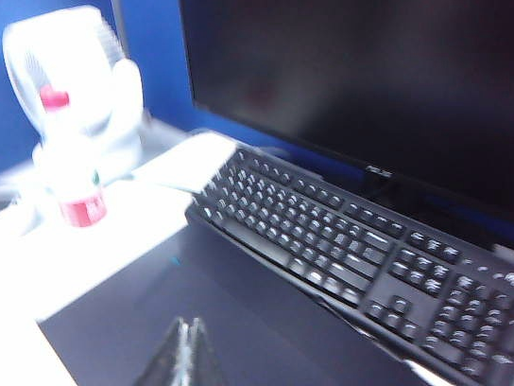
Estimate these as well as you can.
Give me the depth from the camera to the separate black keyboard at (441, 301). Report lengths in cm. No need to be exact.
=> Around 47 cm
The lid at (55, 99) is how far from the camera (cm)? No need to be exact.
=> Around 51 cm
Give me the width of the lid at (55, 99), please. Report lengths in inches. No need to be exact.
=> Around 1 in
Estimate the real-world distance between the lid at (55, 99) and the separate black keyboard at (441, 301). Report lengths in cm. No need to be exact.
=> Around 49 cm
